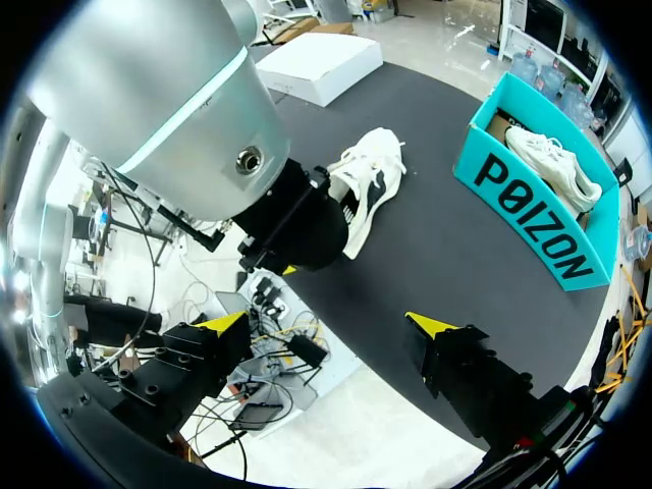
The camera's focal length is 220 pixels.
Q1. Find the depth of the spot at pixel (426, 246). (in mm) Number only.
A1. 375

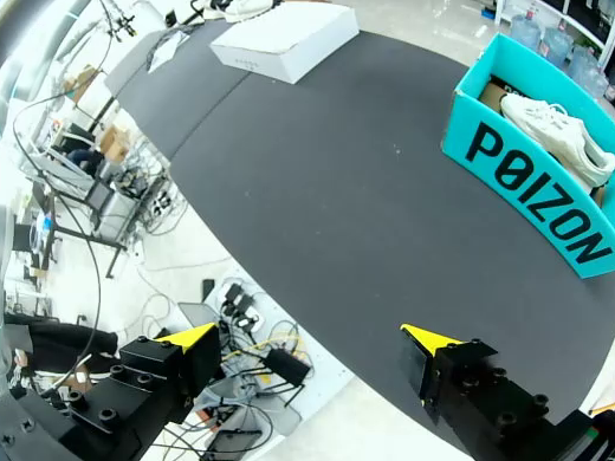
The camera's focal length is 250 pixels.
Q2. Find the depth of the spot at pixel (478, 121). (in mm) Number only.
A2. 272

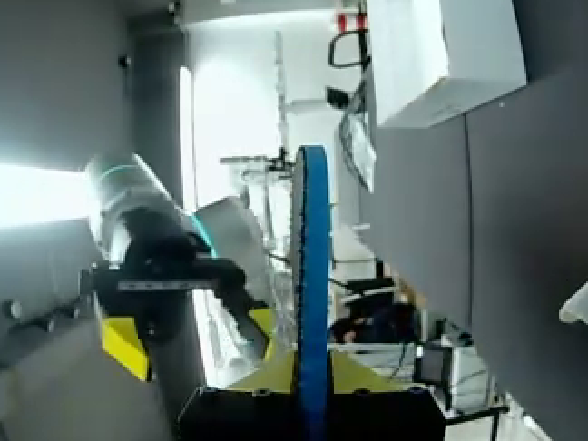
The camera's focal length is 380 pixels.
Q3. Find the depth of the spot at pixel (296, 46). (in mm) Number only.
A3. 4590

